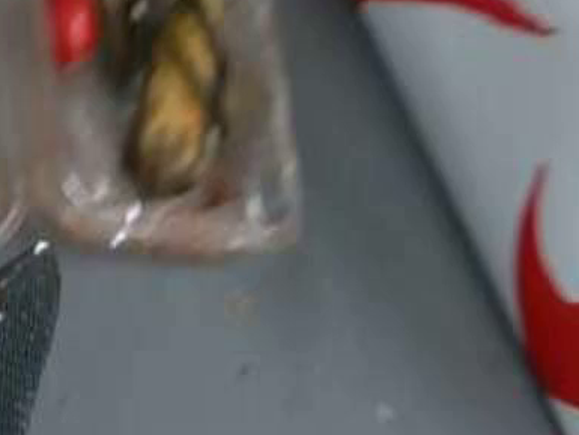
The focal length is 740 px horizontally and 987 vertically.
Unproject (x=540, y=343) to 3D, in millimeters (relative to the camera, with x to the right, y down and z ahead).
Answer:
(119, 44, 346)

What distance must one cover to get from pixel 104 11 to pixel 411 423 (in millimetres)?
160

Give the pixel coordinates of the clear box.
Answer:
[161,21]

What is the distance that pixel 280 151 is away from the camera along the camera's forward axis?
282 millimetres

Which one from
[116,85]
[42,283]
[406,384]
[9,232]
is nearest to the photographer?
[42,283]

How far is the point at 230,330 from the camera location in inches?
9.63

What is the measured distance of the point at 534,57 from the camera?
31.0 centimetres

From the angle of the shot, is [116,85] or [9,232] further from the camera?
[116,85]

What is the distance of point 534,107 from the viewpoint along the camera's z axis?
31.6 cm

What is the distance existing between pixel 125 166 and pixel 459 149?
173mm

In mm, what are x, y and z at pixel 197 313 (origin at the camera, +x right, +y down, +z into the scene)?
(-30, 23, 238)

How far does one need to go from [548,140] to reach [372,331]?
0.343 ft

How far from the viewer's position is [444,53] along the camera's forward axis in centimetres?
33.7

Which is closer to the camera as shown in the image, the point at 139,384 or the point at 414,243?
the point at 139,384

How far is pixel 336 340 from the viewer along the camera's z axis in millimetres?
271

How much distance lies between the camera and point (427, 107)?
35.0 cm

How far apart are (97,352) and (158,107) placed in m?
0.06

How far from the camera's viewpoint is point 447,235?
34.1cm
